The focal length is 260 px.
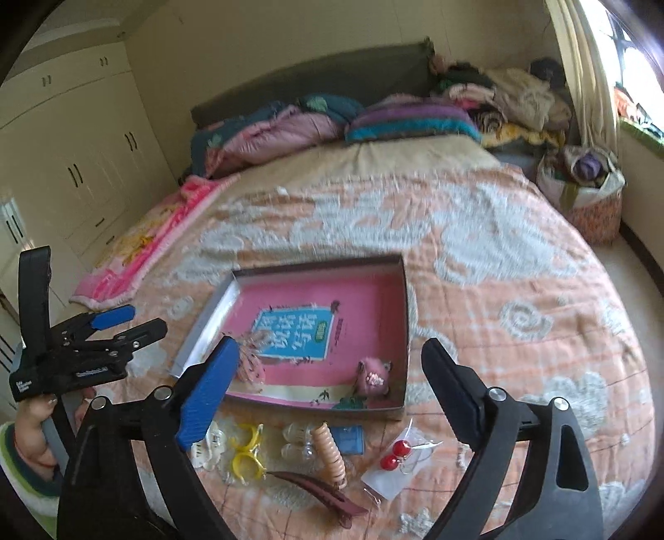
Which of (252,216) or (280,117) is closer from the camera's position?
(252,216)

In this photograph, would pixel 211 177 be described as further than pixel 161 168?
No

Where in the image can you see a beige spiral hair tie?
[330, 453]

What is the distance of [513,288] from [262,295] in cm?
39.7

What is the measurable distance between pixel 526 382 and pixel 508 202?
0.419 metres

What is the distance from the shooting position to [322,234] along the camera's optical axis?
20.84 inches

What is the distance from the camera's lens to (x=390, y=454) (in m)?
0.187

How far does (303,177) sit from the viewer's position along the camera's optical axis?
2.845 ft

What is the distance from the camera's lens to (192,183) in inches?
47.29

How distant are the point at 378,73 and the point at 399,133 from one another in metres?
0.974

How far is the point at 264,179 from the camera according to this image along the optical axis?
3.373ft

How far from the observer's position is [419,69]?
1.356 meters

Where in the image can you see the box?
(405, 316)

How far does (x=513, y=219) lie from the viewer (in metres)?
0.404

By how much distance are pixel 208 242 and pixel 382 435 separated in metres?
0.641

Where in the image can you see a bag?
(589, 200)

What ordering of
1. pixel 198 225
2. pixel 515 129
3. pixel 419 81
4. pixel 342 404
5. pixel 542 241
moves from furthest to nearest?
pixel 419 81
pixel 515 129
pixel 198 225
pixel 542 241
pixel 342 404

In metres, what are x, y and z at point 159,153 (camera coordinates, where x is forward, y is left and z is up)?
(2.214, 1.977, 1.378)

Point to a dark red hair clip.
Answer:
(320,494)

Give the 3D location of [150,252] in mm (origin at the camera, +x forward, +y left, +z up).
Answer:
(727, 627, 72)

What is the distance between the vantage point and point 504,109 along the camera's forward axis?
1012 millimetres
